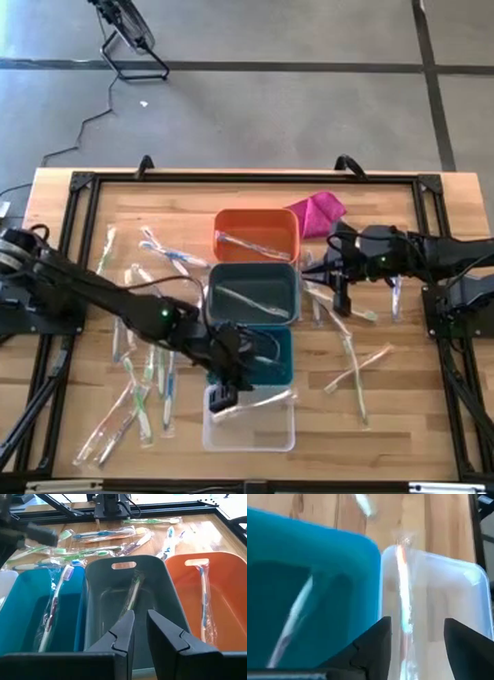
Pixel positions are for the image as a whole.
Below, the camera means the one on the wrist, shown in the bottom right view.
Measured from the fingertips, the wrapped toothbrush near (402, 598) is 7.6 cm away.
